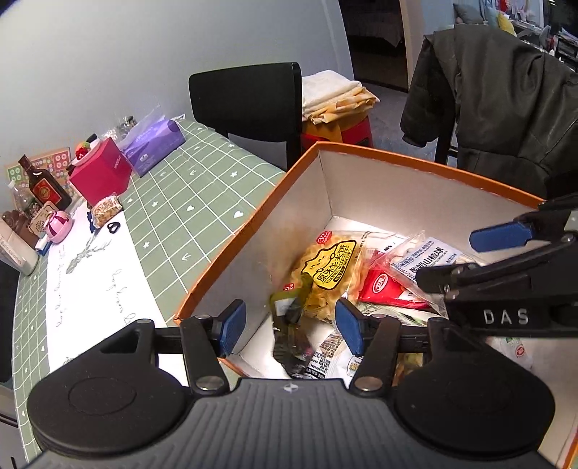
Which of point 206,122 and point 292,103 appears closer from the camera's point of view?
point 292,103

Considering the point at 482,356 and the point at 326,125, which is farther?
the point at 326,125

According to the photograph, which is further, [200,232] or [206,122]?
[206,122]

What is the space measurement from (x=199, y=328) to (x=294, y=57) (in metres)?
1.191

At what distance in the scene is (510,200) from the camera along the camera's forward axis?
0.171 m

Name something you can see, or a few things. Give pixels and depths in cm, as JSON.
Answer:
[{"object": "orange-rimmed box", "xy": [425, 165], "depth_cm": 20.6}]

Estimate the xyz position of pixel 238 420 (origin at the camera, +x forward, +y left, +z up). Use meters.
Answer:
(0.048, 0.011, -0.038)

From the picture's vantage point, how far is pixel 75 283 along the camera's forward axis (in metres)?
0.417

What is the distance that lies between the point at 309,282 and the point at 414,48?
7.218 feet

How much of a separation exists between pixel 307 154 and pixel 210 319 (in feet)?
0.635

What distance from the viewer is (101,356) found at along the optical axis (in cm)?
6.1

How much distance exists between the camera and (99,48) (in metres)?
0.504

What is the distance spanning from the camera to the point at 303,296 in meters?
0.230

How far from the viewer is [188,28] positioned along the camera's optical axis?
0.645 meters

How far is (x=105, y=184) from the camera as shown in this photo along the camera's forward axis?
1.735 ft

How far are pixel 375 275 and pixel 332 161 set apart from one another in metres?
0.122

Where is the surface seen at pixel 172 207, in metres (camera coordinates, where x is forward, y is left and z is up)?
(0.459, 0.216, 0.063)

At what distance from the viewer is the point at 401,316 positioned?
20.9 centimetres
